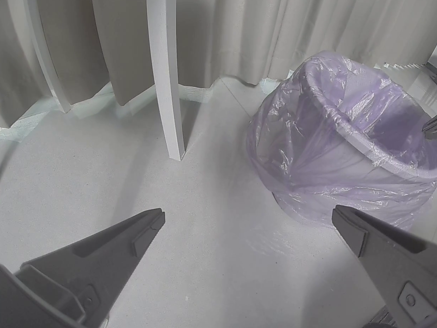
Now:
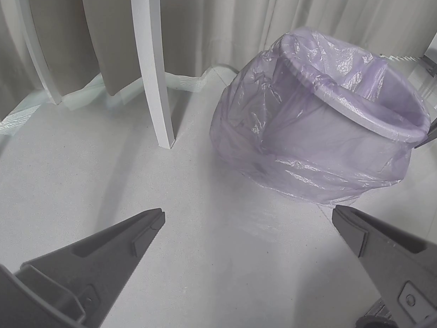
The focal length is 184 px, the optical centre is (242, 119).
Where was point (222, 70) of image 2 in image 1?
[230, 81]
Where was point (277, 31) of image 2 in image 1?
[285, 43]
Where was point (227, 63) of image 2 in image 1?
[235, 74]
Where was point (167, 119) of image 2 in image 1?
[179, 130]
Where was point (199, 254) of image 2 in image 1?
[210, 264]
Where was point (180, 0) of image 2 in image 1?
[191, 13]
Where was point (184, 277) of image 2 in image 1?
[195, 286]
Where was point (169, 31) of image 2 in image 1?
[179, 43]
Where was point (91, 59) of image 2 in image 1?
[101, 69]
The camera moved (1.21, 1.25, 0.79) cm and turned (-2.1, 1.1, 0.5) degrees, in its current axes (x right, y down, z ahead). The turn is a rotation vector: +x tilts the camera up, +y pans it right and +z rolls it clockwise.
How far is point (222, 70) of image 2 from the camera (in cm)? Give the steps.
Same point in image 1: (230, 81)
Lens distortion: small
With the camera's turn undone = (230, 81) rotated by (2.1, -1.1, -0.5) degrees = (226, 74)
Shift in x = 226 − 222 = 4 px, too small to triangulate
Estimated depth ≈ 60.0 cm
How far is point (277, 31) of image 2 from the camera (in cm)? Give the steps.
Same point in image 1: (285, 43)
Lens distortion: too large to triangulate
Estimated depth ≈ 51.6 cm
